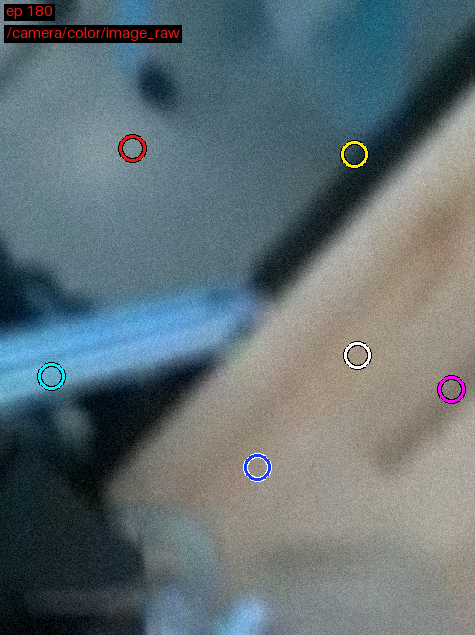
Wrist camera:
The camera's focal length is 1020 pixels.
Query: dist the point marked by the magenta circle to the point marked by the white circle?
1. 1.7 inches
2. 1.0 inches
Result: 1
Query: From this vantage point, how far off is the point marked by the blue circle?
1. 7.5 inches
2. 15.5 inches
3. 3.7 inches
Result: 2
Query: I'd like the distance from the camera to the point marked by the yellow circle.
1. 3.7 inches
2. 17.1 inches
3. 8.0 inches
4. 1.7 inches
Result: 2
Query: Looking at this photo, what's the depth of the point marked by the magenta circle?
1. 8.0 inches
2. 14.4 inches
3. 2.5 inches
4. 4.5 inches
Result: 2
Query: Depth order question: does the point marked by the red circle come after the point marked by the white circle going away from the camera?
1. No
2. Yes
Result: 2
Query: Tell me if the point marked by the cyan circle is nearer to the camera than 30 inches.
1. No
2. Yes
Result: 2
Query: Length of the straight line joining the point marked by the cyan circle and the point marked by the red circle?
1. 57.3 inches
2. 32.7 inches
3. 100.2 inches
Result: 1
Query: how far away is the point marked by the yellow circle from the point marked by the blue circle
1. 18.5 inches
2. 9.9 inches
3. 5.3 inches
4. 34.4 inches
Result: 3
